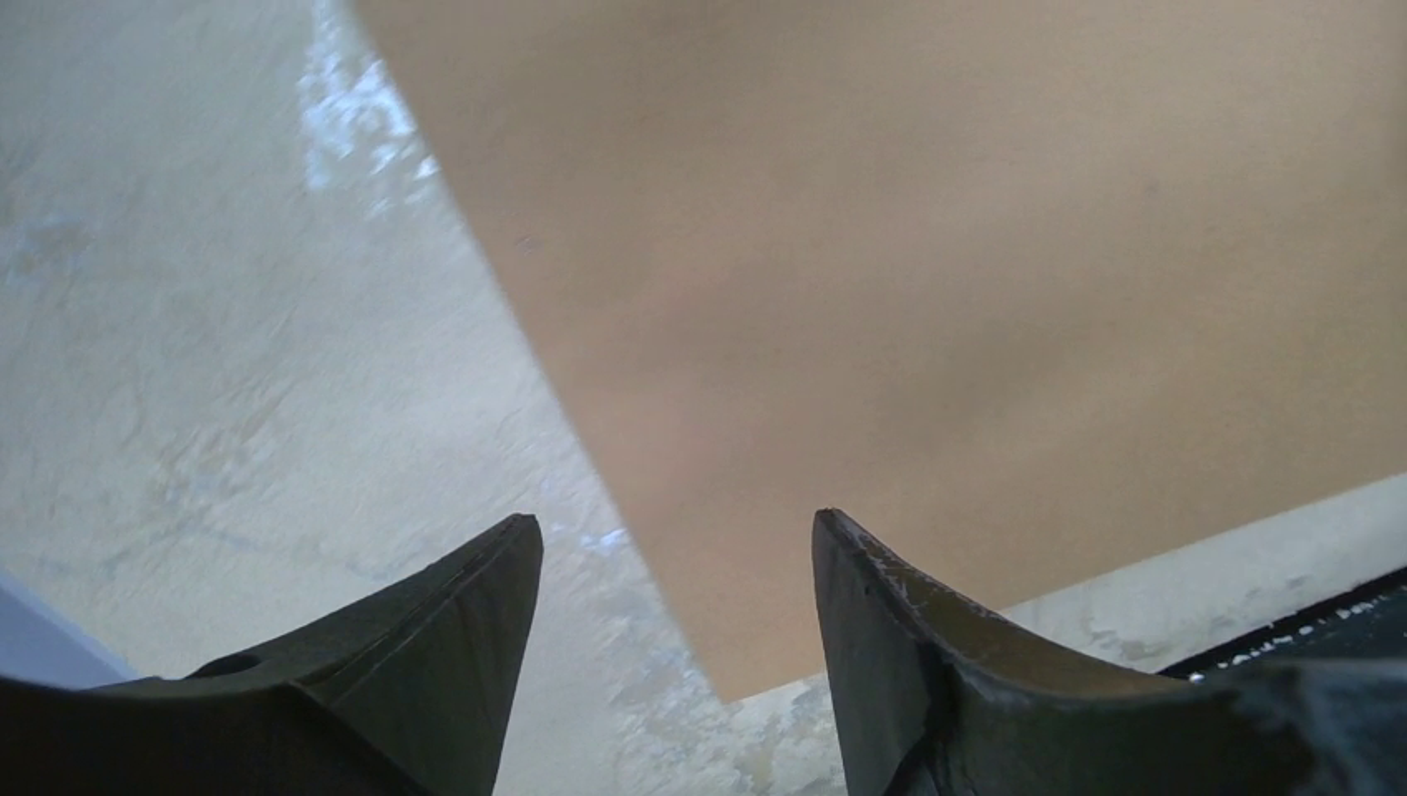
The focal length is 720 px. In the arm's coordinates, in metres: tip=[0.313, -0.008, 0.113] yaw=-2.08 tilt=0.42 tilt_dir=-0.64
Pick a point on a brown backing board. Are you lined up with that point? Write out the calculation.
Brown backing board: pixel (949, 261)
Where the gripper would land: (671, 363)
Error right in the image ≈ 0.090 m
Error up in the image ≈ 0.034 m
Image right, in the arm's axes = (cos(yaw), sin(yaw)) = (cos(-2.08), sin(-2.08)) = (-0.487, -0.873)
Image up, in the arm's axes = (-sin(yaw), cos(yaw)) = (0.873, -0.487)
Move = error right × image right + error up × image up = 0.090 × (-0.487, -0.873) + 0.034 × (0.873, -0.487) = (-0.014, -0.095) m
Target = tip + move = (0.313, -0.008) + (-0.014, -0.095) = (0.299, -0.103) m
Length of the move = √((-0.014)² + (-0.095)²) = 0.096 m
Lined up (within 0.02 m)? 0.096 ≥ 0.02, so no
